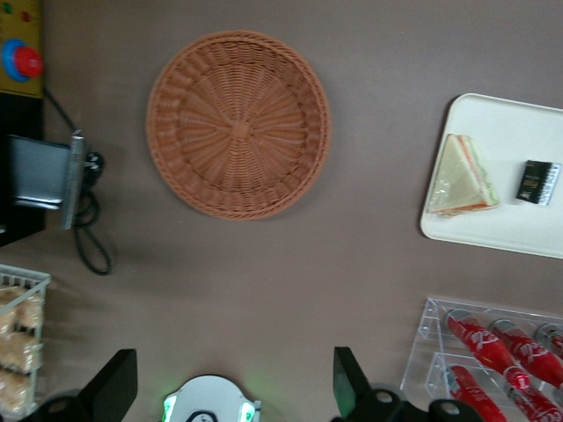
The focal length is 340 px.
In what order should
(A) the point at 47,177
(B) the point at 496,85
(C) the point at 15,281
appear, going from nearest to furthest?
(A) the point at 47,177, (B) the point at 496,85, (C) the point at 15,281

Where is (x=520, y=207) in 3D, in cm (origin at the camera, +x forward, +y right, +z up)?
(63.7, 44.5, 1.4)

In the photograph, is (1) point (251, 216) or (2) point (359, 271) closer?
(1) point (251, 216)

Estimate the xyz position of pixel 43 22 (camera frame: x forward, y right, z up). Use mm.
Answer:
(546, -385, 310)

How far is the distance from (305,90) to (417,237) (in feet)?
1.13

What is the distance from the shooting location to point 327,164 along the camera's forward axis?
612 millimetres

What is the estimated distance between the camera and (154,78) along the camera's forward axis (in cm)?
57.0

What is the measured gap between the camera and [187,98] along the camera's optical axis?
56.8 cm

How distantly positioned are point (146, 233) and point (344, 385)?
0.58 meters

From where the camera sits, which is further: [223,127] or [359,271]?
[359,271]

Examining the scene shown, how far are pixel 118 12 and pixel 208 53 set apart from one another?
0.17 meters

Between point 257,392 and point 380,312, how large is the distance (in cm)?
31.1

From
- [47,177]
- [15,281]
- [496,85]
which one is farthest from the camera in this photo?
[15,281]

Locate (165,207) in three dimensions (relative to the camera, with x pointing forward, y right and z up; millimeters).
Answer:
(623, -216, 15)

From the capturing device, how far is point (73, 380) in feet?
2.31

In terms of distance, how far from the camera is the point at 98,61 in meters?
0.56

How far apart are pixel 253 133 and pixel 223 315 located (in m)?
0.36

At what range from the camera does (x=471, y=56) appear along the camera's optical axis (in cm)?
57.5

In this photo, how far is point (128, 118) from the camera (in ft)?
1.92

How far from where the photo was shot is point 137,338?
2.245ft

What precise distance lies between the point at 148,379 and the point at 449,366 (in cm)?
59.8

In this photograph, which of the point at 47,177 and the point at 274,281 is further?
the point at 274,281

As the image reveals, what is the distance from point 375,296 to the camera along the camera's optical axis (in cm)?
67.5
